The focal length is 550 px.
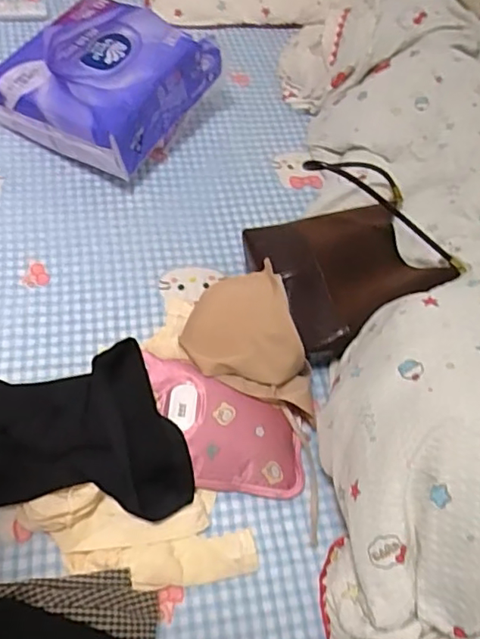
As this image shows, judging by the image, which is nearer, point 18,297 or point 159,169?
point 18,297

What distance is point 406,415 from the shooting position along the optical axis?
0.53 meters

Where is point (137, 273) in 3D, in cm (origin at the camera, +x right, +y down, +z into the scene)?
(-15.7, -7.0, 85.8)

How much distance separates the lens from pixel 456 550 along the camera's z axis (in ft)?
1.57

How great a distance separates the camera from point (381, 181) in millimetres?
886

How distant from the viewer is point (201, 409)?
0.68 meters

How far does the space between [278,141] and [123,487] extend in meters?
0.71

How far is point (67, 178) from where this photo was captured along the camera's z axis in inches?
36.84

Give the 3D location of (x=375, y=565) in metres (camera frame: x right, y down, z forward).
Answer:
(0.129, 0.235, 0.514)

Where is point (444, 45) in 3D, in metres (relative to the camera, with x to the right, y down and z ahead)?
(0.364, -0.487, 0.996)

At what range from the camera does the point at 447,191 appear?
871 mm

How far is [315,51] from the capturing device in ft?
3.47

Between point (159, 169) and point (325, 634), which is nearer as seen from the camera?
point (325, 634)

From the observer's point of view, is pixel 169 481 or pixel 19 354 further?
pixel 19 354

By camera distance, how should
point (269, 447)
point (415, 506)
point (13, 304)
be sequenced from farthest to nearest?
1. point (13, 304)
2. point (269, 447)
3. point (415, 506)

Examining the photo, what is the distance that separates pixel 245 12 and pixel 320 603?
1.14 metres

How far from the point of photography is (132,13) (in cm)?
95.6

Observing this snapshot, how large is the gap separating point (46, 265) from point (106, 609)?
0.49 m

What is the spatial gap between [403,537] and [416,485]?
0.05 metres

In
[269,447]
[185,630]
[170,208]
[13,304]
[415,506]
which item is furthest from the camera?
[170,208]

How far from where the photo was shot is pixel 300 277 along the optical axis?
770 mm

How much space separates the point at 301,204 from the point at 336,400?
1.459 ft

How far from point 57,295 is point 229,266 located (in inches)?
10.39
